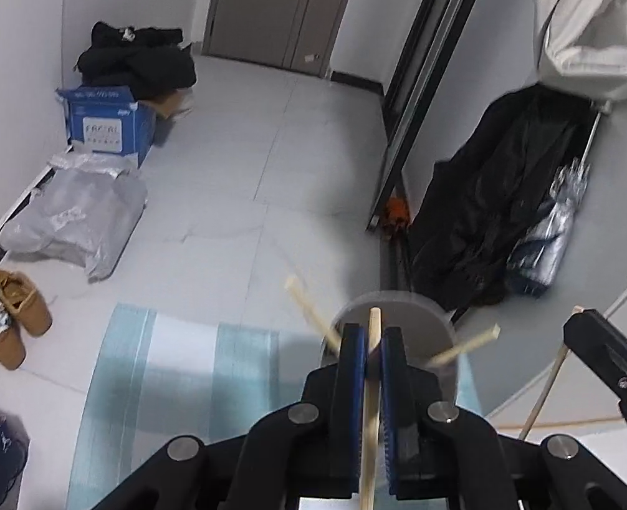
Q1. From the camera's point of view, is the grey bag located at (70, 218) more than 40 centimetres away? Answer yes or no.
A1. yes

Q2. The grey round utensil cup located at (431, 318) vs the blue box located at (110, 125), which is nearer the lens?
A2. Looks like the grey round utensil cup.

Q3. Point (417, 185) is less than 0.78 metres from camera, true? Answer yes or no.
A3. no

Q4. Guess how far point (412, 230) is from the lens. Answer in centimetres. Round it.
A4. It's 83 centimetres away.

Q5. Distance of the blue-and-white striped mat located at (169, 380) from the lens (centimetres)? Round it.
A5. About 37 centimetres from the camera.

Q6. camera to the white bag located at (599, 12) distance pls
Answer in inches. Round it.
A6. Around 14 inches.

